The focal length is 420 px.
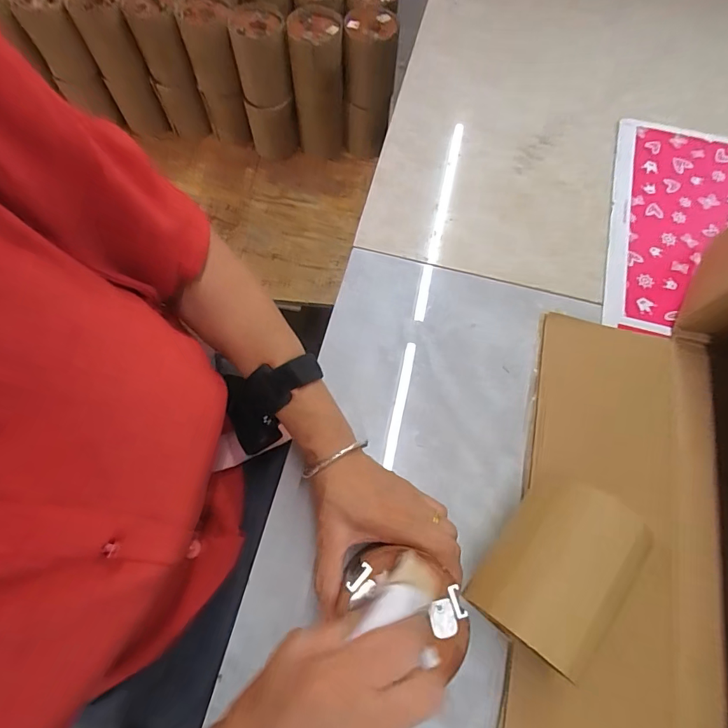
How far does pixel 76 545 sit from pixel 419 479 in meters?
0.257

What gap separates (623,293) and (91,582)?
510 mm

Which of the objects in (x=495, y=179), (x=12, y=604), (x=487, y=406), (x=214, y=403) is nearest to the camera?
(x=12, y=604)

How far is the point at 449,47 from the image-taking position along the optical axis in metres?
0.585

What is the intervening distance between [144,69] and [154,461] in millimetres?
796

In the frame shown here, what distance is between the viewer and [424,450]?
38.5cm

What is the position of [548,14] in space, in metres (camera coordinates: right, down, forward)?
(0.250, -0.473, 0.592)

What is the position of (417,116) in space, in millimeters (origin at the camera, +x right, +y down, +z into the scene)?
(66, -308, 537)

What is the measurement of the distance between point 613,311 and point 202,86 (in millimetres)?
765

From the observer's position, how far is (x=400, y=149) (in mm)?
521

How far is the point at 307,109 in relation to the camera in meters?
0.745

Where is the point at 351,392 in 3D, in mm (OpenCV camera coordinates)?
(-12, 28, 399)

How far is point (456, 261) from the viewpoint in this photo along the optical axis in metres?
0.458

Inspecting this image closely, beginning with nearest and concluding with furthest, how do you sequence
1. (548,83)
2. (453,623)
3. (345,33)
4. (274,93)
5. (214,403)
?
(453,623)
(214,403)
(548,83)
(345,33)
(274,93)

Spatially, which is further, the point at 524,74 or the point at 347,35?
the point at 347,35

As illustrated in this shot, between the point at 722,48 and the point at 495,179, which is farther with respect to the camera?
the point at 722,48

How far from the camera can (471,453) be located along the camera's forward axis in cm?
38.6

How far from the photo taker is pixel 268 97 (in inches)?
28.49

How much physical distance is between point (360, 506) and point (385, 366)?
14.8 cm

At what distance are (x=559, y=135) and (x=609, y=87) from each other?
106mm

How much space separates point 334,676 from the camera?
0.189 meters

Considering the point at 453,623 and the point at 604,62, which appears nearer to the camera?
the point at 453,623

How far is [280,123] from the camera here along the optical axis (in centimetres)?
76.5
